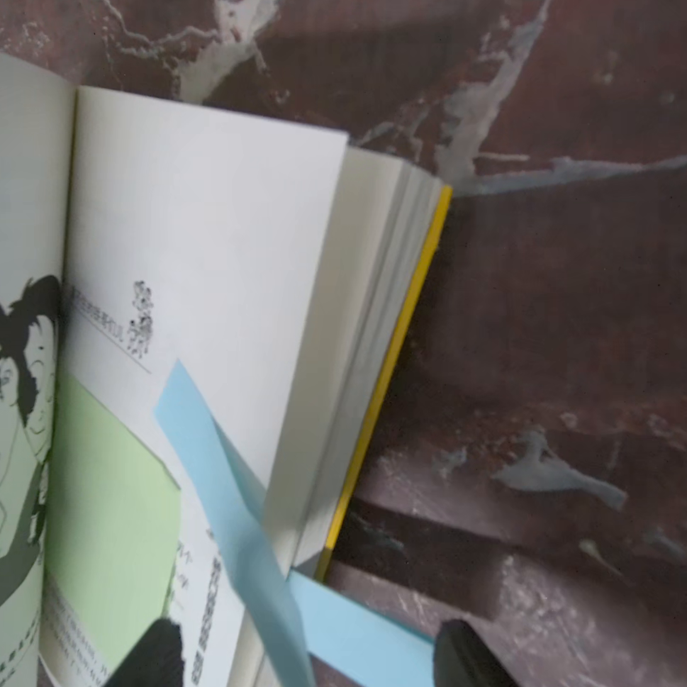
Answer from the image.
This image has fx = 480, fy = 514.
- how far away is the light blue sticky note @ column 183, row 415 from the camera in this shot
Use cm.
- approx. 12.0 cm
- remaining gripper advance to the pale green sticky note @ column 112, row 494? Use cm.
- approx. 5.3 cm
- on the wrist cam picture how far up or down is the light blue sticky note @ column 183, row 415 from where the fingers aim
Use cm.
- up by 2.5 cm
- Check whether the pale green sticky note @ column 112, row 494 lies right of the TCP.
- no
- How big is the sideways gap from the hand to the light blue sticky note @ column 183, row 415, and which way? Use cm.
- left by 3.2 cm
